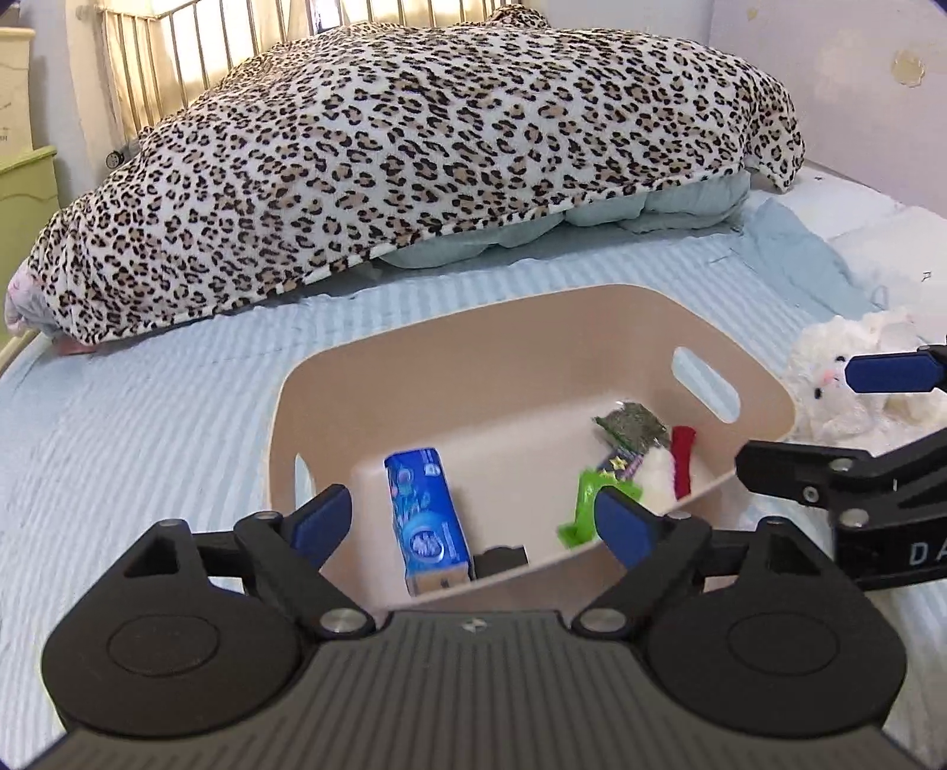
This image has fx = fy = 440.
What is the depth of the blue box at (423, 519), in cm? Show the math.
Actual size ≈ 3.7 cm
Edge pixels: (393, 527), (455, 512)
Size in pixels = √((455 − 393)² + (527 − 512)²) = 64 px
Depth = focal length × actual size / size in pixels = 440 × 3.7 / 64 = 25.4 cm
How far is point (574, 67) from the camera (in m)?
0.501
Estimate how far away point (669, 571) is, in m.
0.072
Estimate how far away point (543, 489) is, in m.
0.326
